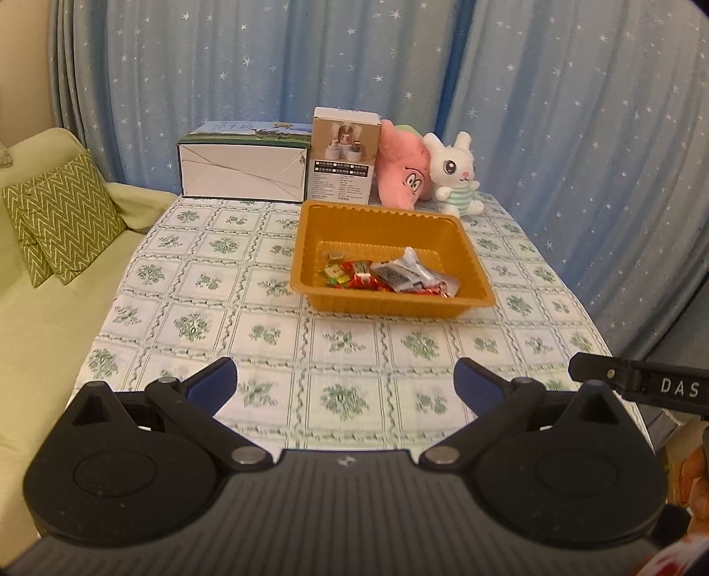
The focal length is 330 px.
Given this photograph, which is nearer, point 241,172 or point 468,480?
point 468,480

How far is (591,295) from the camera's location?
1.048 metres

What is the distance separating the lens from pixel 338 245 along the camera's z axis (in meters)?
0.561

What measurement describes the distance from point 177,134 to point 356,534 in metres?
1.234

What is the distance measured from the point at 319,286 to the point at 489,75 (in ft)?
2.210

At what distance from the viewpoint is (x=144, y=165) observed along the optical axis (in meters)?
1.076

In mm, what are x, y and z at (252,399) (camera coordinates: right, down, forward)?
(-101, 130, 335)

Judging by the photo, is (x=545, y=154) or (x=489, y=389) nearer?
(x=489, y=389)

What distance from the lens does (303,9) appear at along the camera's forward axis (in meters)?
0.696

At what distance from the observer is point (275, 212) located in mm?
625

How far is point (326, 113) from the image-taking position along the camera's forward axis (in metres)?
0.599

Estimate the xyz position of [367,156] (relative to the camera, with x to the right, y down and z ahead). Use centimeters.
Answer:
(4.2, -24.6, 62.6)

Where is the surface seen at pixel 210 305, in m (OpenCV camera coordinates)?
(-0.187, 0.034, 0.429)

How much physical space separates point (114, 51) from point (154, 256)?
1.000 meters

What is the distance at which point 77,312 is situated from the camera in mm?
753

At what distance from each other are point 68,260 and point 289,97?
904 mm

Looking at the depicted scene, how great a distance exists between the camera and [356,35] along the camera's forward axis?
0.696 metres

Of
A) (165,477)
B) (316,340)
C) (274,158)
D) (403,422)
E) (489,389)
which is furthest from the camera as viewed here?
(274,158)

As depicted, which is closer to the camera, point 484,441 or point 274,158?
point 484,441

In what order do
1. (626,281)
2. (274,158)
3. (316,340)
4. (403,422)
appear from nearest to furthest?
(403,422) → (316,340) → (274,158) → (626,281)

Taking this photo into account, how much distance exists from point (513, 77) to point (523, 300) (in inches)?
22.30

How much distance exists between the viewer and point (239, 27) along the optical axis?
698 mm

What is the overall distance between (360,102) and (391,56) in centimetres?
16.3
